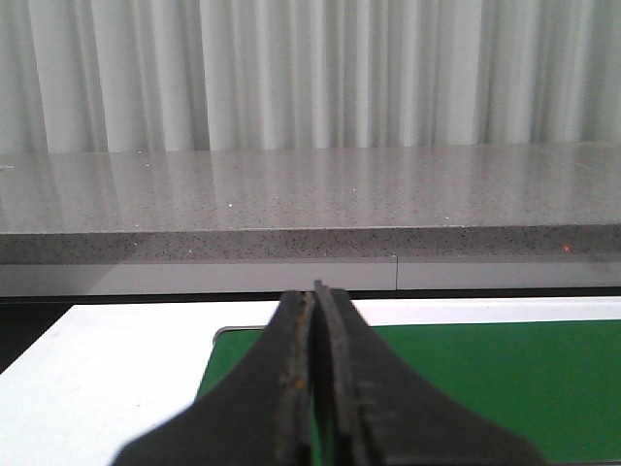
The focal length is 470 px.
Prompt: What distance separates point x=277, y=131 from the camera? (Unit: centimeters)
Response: 116.5 cm

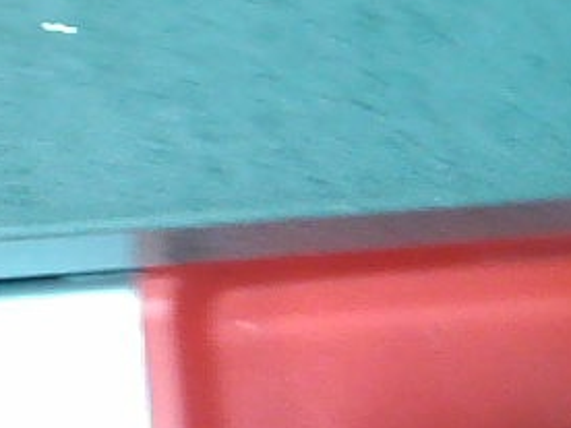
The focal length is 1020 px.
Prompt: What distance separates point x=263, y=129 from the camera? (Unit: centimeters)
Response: 29.9 cm

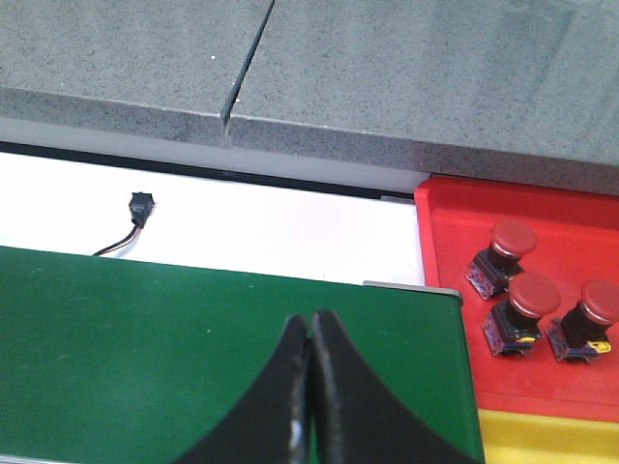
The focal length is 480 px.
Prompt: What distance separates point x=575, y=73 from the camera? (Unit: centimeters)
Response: 58.5 cm

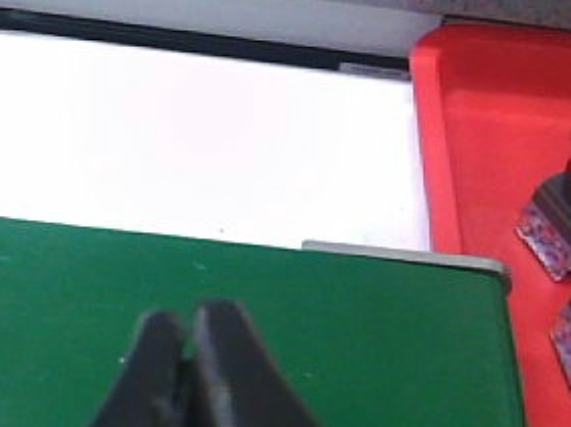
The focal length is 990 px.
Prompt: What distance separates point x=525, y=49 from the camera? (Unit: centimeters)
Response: 52.0 cm

